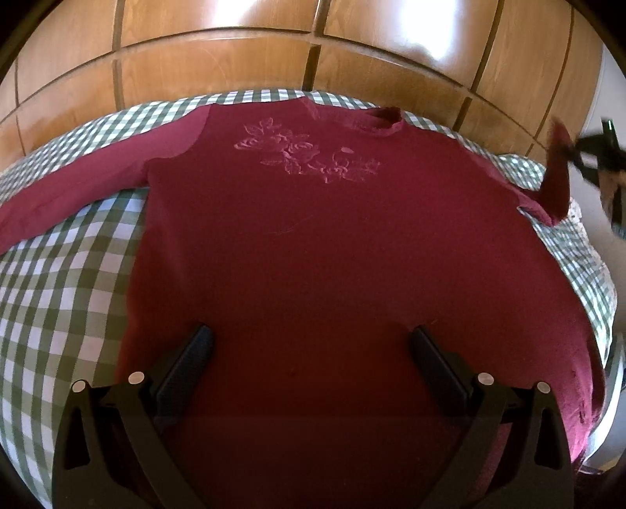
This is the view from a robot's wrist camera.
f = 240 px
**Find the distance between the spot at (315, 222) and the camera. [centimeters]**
15.3 cm

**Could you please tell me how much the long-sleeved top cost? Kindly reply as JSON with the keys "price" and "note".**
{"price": null, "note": "The price can't be told from the photo."}

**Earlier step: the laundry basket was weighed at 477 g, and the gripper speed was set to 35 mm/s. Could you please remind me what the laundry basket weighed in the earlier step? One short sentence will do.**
The laundry basket weighed 477 g.

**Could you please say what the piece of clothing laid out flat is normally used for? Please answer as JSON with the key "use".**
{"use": "wearing on the upper body"}

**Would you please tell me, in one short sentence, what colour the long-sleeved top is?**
The long-sleeved top is dark red.

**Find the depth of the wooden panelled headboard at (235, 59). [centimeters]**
30.6 cm

